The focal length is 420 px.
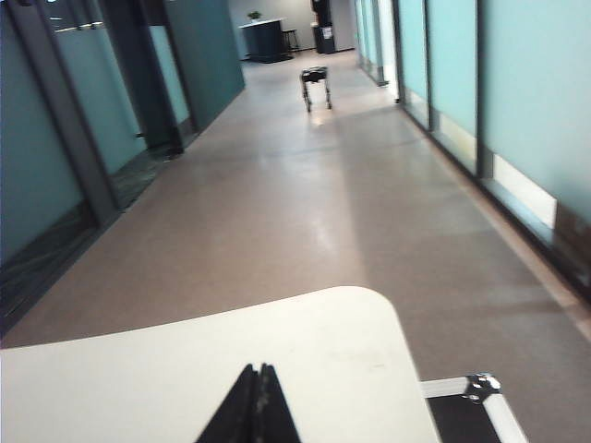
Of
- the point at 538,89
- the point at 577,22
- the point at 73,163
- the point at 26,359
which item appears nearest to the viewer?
the point at 26,359

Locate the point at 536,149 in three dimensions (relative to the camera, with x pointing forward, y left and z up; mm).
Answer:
(1689, -944, 281)

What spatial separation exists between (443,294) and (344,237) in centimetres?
63.1

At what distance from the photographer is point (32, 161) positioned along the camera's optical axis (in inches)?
88.18

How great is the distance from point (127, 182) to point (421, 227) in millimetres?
2304

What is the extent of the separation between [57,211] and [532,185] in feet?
8.002

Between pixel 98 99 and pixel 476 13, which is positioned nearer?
pixel 476 13

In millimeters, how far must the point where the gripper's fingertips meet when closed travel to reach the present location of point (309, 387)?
236

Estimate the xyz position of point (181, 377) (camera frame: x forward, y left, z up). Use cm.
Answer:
(34.7, 9.8, -13.0)

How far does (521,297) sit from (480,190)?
3.066ft

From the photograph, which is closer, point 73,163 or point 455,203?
point 455,203

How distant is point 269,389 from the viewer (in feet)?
0.294

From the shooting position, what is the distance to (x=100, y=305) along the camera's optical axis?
1.902 metres

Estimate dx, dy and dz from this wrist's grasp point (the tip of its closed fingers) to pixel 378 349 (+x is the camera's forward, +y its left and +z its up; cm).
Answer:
(24.2, -7.1, -6.7)

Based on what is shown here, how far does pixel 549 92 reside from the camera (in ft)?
5.060

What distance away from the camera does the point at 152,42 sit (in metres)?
4.040

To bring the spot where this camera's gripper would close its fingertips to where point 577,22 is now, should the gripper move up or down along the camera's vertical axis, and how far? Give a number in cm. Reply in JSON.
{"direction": "up", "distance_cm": 66.0}

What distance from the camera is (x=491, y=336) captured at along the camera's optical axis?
1.322 metres

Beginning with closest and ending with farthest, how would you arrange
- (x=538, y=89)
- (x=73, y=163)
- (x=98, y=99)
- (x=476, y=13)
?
1. (x=538, y=89)
2. (x=476, y=13)
3. (x=73, y=163)
4. (x=98, y=99)

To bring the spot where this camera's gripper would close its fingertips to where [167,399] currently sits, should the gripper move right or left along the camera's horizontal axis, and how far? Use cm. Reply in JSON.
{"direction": "left", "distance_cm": 9.5}

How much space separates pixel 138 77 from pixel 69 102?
129.2cm

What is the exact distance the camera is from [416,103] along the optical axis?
3918mm

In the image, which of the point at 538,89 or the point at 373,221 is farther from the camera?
the point at 373,221

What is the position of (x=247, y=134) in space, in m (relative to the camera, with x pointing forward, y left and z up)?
(4.402, 0.555, 0.901)

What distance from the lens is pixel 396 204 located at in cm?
229.6

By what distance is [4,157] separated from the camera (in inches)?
80.61

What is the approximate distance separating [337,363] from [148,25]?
4418mm
